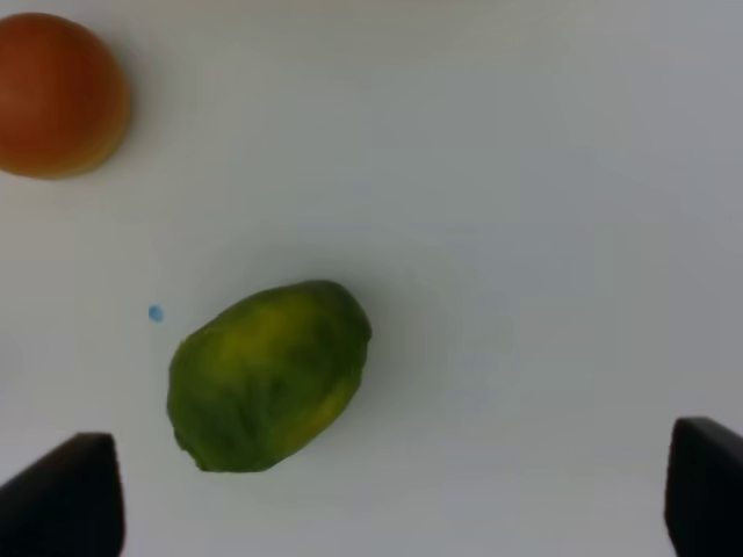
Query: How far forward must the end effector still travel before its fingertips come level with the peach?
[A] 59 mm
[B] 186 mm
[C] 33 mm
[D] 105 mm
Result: B
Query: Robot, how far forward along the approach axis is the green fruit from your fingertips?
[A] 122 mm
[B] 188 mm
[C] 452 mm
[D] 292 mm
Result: A
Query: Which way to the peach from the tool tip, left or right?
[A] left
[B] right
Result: A
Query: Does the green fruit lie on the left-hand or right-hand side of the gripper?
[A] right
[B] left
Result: B
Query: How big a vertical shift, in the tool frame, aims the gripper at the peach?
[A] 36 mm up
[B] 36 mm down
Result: A
